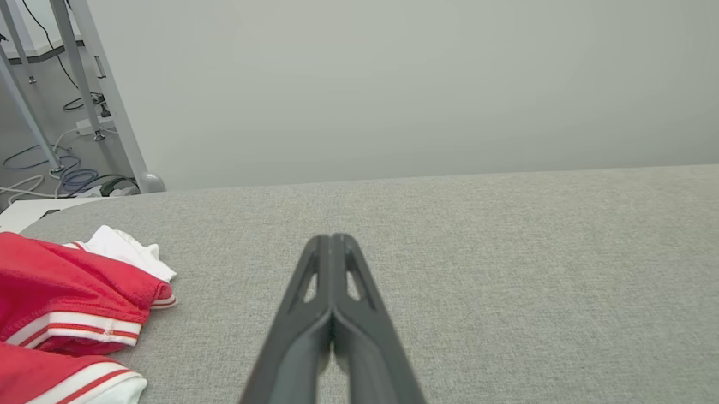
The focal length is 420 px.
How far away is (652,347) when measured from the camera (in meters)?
0.270

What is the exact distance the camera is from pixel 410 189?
447mm

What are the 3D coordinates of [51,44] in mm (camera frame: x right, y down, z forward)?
(-1926, -1002, 2432)

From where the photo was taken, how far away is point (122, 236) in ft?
1.164

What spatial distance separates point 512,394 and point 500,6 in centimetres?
50.3

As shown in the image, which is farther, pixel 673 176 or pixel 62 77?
pixel 62 77

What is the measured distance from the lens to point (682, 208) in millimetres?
405

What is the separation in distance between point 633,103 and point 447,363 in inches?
22.45

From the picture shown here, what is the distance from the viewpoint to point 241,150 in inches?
27.75

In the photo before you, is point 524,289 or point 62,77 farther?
point 62,77

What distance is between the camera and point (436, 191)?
44.6 cm

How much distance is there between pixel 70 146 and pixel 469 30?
1.493m

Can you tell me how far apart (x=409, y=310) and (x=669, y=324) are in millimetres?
168

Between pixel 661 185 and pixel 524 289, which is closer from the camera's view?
pixel 524 289

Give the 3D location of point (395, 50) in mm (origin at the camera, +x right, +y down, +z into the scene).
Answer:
(49, -216, 609)

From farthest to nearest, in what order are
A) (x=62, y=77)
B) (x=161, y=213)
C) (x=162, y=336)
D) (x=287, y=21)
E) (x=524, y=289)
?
1. (x=62, y=77)
2. (x=287, y=21)
3. (x=161, y=213)
4. (x=524, y=289)
5. (x=162, y=336)

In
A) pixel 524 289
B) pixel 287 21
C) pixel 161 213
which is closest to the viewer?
pixel 524 289

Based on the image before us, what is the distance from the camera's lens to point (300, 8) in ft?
1.891

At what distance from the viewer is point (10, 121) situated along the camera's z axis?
1.685 metres

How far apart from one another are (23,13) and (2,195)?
5.918 ft

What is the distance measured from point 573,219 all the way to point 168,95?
0.592 metres

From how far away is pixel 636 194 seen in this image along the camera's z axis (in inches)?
17.00

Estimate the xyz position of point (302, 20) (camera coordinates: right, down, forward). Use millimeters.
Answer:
(-81, -254, 586)
